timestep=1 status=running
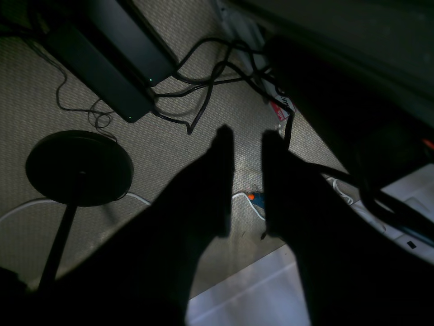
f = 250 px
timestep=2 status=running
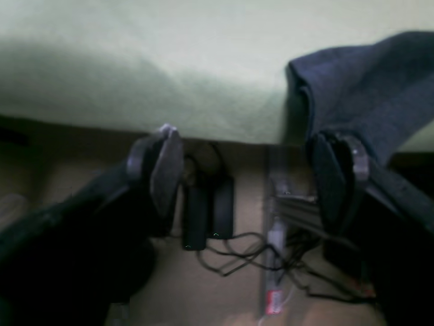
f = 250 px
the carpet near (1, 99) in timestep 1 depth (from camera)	54 cm
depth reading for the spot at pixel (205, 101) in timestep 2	11 cm
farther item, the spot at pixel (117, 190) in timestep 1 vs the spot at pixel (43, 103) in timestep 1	the spot at pixel (117, 190) in timestep 1
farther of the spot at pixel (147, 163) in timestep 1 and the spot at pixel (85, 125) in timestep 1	the spot at pixel (147, 163) in timestep 1
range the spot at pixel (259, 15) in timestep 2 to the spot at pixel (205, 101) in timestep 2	5 cm
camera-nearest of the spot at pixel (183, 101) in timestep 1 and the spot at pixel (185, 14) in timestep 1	the spot at pixel (185, 14) in timestep 1
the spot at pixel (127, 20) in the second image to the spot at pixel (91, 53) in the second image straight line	2 cm
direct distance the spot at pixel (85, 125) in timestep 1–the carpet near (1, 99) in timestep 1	15 cm
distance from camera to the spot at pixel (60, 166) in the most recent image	77 cm
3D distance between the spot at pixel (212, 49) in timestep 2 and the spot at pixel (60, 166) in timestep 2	79 cm
